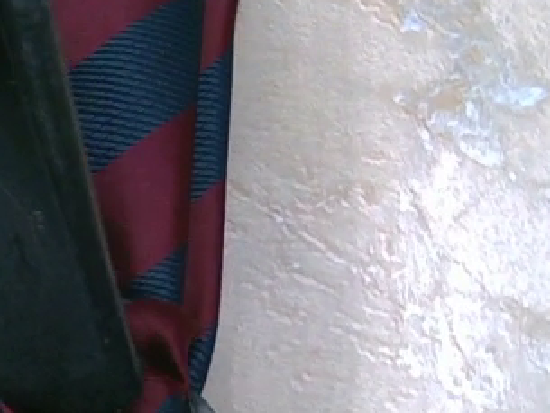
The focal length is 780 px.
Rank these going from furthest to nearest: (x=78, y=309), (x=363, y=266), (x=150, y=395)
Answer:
1. (x=363, y=266)
2. (x=150, y=395)
3. (x=78, y=309)

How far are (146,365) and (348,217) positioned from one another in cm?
5.2

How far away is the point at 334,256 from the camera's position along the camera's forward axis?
0.532 feet

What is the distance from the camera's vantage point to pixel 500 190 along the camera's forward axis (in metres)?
0.170

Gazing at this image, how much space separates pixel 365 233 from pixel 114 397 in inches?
2.54

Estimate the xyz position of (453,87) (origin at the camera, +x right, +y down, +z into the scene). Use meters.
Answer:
(0.036, -0.024, 0.174)

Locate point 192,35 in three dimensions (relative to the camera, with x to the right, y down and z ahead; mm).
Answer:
(-18, -35, 165)

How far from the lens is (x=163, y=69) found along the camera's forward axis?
16.2 cm

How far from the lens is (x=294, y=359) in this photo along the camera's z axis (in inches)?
6.13

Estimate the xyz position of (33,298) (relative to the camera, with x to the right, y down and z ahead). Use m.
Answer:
(-0.034, 0.013, 0.104)

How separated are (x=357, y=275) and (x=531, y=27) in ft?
0.214

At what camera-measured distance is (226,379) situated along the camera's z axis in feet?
0.502

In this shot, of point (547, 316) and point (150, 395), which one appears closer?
point (150, 395)

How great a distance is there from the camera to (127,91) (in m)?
0.159

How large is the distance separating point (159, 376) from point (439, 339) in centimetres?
5.6

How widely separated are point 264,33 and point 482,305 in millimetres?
72

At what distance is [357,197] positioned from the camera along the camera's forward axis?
6.53 inches

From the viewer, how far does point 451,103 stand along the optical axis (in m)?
0.173

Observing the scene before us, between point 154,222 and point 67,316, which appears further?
point 154,222

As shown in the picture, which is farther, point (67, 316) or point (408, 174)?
point (408, 174)

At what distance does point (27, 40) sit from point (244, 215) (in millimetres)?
88

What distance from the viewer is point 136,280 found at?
0.151 meters

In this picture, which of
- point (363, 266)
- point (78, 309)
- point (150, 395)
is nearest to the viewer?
point (78, 309)
